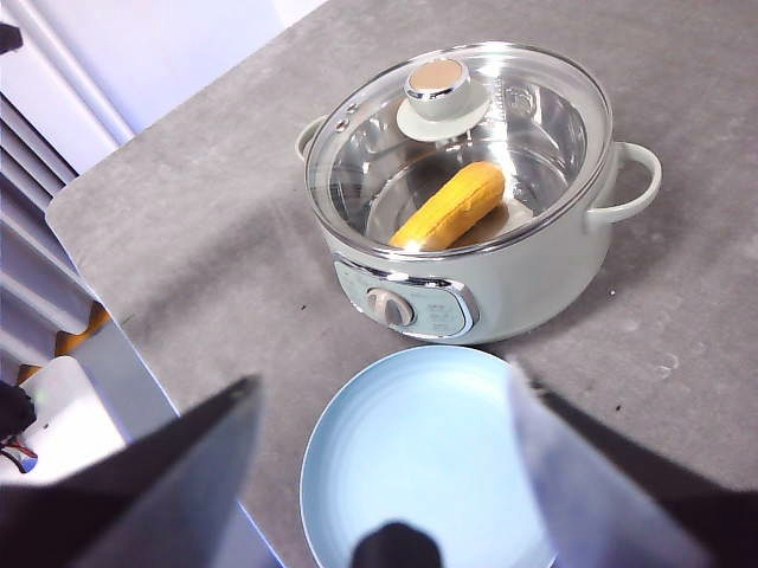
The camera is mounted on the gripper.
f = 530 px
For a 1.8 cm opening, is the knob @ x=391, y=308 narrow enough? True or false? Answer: False.
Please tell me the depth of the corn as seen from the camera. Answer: That's 45.4 cm.
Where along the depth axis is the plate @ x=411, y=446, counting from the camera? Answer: It's roughly 41.9 cm from the lens.
